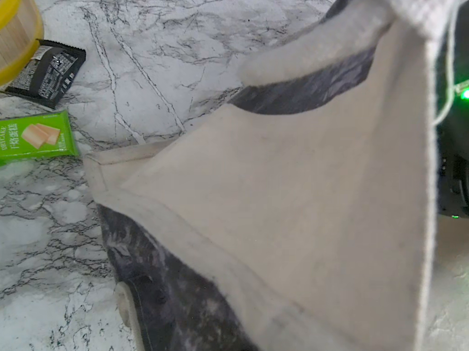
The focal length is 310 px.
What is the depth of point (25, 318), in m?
0.26
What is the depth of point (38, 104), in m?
0.32
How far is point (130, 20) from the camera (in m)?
0.39
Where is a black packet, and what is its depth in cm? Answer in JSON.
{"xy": [44, 80], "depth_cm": 31.1}
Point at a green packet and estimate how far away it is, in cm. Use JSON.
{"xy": [29, 137], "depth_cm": 29.6}
